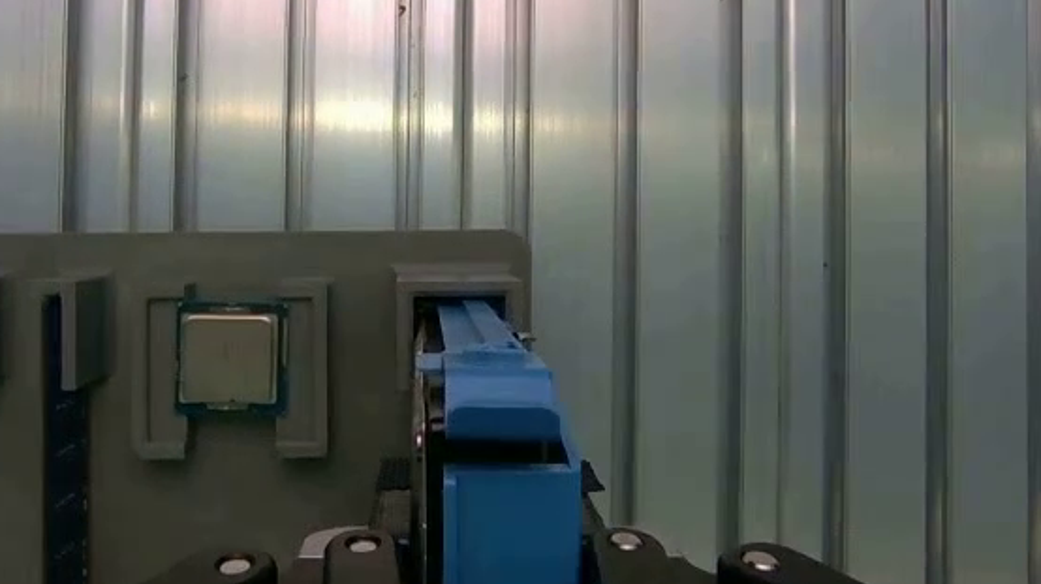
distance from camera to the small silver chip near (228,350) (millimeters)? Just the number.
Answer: 247
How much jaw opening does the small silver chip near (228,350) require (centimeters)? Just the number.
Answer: 3.3
